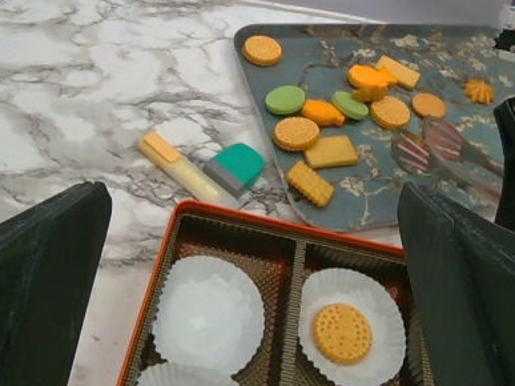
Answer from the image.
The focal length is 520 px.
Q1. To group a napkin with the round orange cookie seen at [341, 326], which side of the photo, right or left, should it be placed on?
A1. right

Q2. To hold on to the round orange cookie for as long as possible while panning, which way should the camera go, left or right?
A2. right

